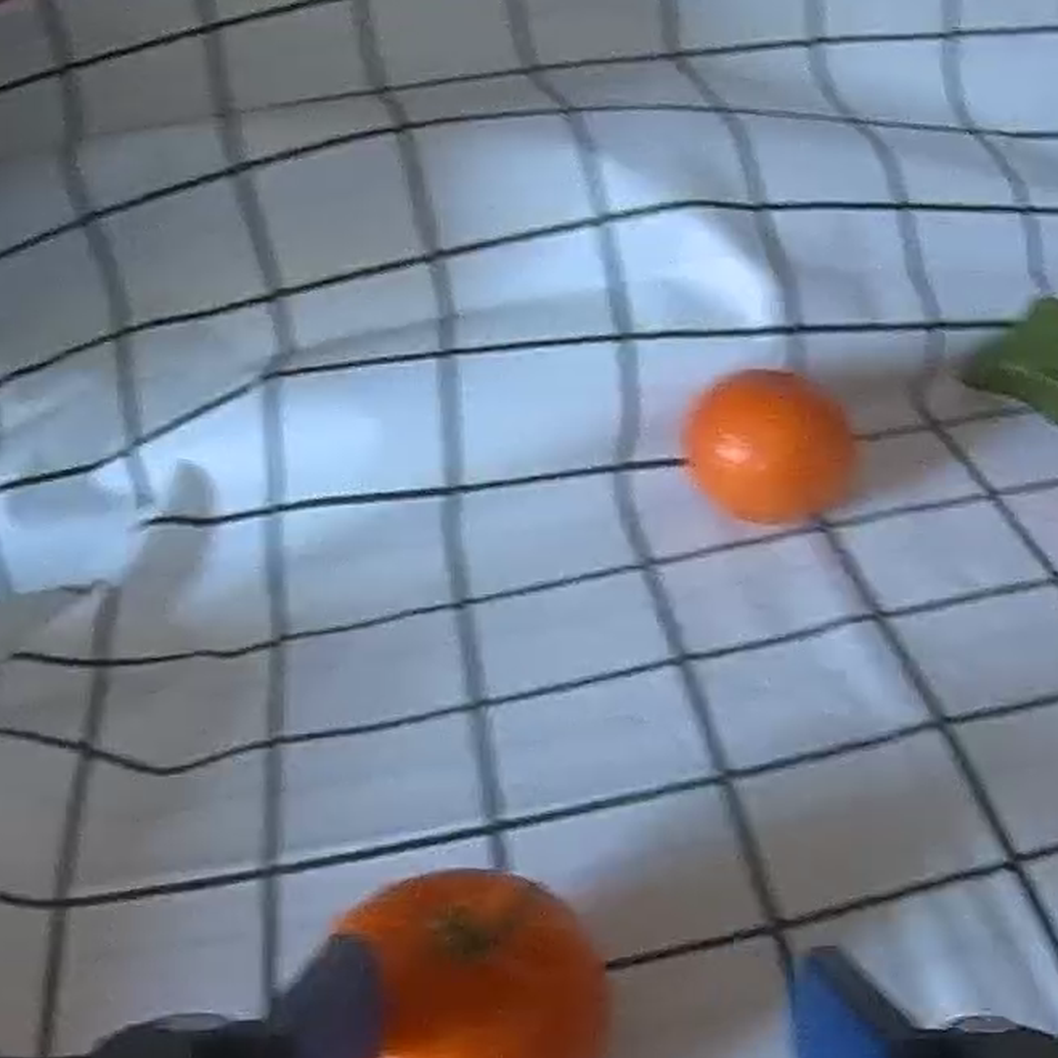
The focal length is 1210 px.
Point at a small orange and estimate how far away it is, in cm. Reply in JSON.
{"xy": [771, 450], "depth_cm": 28.6}
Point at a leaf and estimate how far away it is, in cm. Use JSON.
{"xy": [1039, 363], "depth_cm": 31.7}
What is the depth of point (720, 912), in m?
0.219
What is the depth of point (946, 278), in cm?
33.4
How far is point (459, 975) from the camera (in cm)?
16.5
